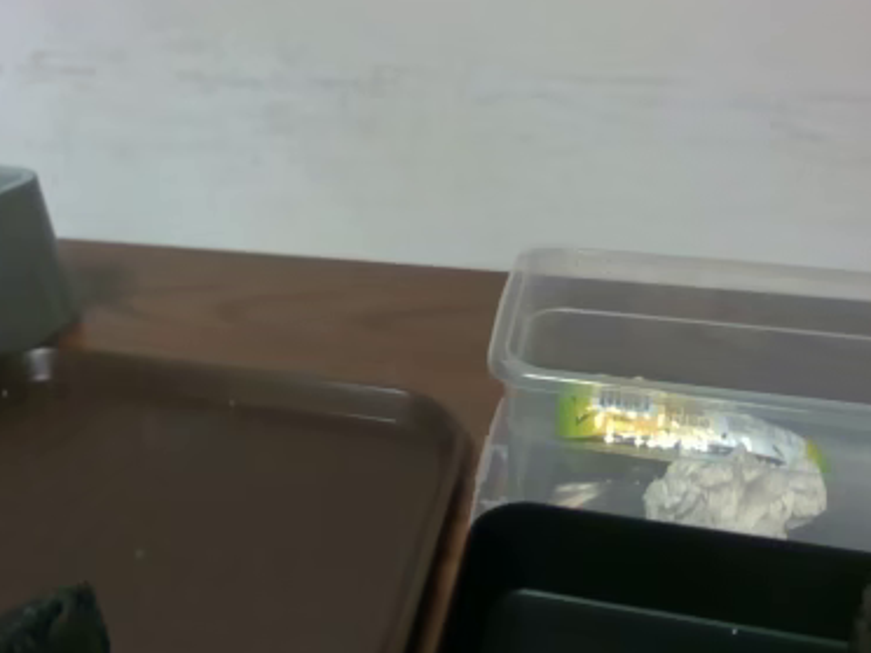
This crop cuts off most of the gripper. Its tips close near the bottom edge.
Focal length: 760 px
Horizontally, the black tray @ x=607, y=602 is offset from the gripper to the right.
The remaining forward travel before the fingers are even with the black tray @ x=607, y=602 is 7.0 in.
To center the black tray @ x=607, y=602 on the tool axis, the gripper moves 2.3 in right and 6.0 in down.
